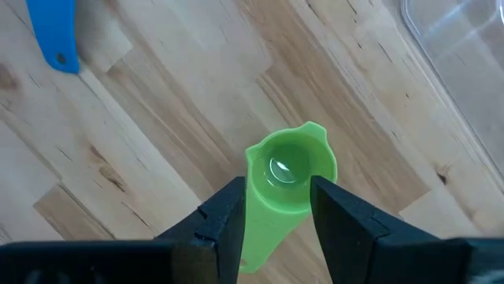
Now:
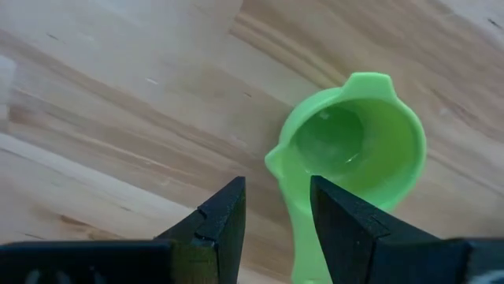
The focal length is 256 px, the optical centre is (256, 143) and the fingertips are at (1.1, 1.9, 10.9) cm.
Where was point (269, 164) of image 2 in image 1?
[247, 154]
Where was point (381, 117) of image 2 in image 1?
[318, 156]
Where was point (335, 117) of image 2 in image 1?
[292, 150]
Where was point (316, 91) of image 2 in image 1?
[287, 130]
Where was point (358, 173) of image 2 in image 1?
[296, 191]
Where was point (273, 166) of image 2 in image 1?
[249, 157]
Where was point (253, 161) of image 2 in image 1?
[235, 159]
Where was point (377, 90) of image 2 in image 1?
[317, 134]
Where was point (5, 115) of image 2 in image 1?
[106, 70]
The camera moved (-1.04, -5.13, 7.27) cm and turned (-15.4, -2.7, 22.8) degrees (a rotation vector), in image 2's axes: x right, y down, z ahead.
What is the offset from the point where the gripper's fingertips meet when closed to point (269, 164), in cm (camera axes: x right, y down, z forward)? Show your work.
In image 1: (247, 154)
Lens distortion: small
Without the rotation = (247, 154) rotated by (15.4, 2.7, -22.8) degrees = (250, 86)
Shift in y = 86 - 164 = -78 px
Pixels from centre = 86 - 143 = -57 px
Depth = (focal length * move down - pixels from centre * move ahead) / shift = (256 * (-5.13) - (-57) * 7.27) / (-78) = (-1313.28 - (-414.39)) / (-78) = -898.89 / (-78) = 11.5 cm
Right of the camera = (x - centre x) * depth / focal length = (269 - 256) * 11.5 / 256 = 0.6 cm
Down from the camera = (y - centre y) * depth / focal length = (164 - 143) * 11.5 / 256 = 0.9 cm
From the fingertips = (right, down, depth) - fingertips = (0.6, 0.9, 11.5) - (1.1, 1.9, 10.9) = (-0.5, -1.0, 0.6) cm
If I closed now, would that point be between the fingertips? maybe
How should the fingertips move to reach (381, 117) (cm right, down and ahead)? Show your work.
In image 1: (318, 156)
Lens distortion: small
Without the rotation = (318, 156) rotated by (15.4, 2.7, -22.8) degrees = (319, 59)
Shift in x = 319 - 381 = -62 px
Pixels from centre = 319 - 256 = 63 px
Depth = (focal length * move right - pixels from centre * move ahead) / shift = (256 * (-1.04) - 63 * 7.27) / (-62) = (-266.24 - 458.01) / (-62) = -724.25 / (-62) = 11.7 cm
Right of the camera = (x - centre x) * depth / focal length = (381 - 256) * 11.7 / 256 = 5.7 cm
Down from the camera = (y - centre y) * depth / focal length = (117 - 143) * 11.7 / 256 = -1.2 cm
From the fingertips = (right, down, depth) - fingertips = (5.7, -1.2, 11.7) - (1.1, 1.9, 10.9) = (4.6, -3.1, 0.8) cm
If I closed now, would that point be between the fingertips? no
